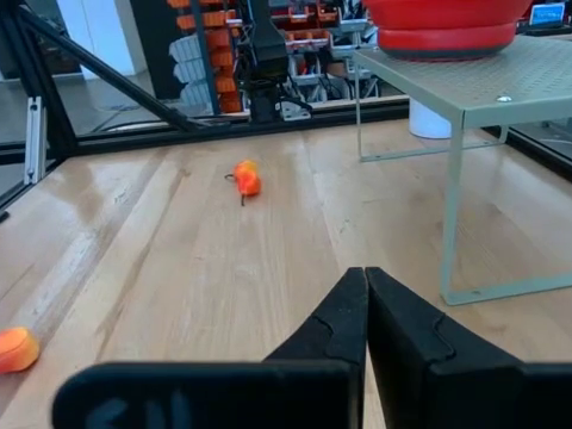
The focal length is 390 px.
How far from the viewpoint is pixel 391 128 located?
68.3 centimetres

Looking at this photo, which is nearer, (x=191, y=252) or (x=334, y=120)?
(x=191, y=252)

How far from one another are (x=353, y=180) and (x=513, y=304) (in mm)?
269

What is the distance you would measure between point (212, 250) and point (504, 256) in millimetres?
283

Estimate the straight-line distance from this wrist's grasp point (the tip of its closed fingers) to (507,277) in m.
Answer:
0.261

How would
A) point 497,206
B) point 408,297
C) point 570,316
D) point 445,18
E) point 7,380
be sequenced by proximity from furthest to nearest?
point 497,206 → point 445,18 → point 7,380 → point 570,316 → point 408,297

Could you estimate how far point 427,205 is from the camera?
425 mm

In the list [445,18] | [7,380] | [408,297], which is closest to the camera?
[408,297]

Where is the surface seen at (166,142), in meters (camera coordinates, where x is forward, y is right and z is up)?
(0.730, -0.218, 0.133)

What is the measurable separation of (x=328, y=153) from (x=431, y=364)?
57.1 centimetres

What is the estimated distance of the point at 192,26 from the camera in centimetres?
259.0

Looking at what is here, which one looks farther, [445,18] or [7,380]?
[445,18]

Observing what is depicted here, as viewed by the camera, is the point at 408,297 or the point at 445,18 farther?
the point at 445,18

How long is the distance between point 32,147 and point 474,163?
0.675m

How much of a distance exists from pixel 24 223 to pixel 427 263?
1.605 feet

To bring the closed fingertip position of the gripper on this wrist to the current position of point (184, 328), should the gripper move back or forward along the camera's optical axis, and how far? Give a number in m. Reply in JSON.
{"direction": "forward", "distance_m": 0.203}

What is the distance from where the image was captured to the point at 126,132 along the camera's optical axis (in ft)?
2.459

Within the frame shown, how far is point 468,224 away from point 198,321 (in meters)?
0.278

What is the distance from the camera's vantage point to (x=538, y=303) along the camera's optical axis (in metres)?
0.276

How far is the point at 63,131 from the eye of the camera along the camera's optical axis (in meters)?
0.704

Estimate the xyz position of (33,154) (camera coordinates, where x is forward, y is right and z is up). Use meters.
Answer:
(0.641, -0.394, 0.095)

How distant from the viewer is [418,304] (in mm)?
77

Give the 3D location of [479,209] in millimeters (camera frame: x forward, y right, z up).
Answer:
(406, 215, 6)

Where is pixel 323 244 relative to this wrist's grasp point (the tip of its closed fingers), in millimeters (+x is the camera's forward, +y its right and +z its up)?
(277, 17, -11)

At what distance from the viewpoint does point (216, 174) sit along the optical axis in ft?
1.917

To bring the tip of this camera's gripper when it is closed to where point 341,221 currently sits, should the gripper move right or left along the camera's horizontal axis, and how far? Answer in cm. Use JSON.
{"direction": "right", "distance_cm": 4.0}

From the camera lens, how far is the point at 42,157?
25.68 inches
